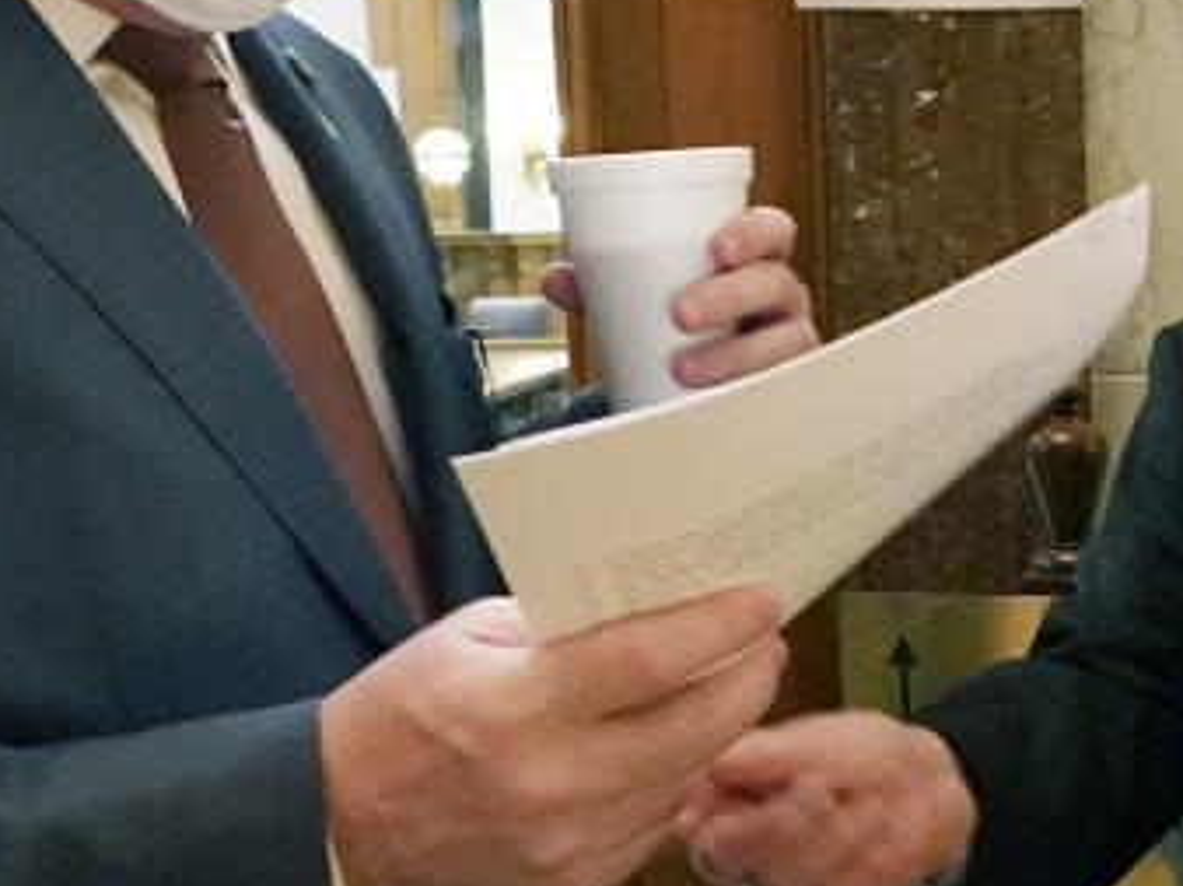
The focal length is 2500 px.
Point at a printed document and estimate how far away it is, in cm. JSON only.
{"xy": [799, 443], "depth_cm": 67.8}
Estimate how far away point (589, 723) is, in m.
0.719
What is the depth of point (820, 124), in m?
1.517
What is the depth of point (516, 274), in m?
1.654
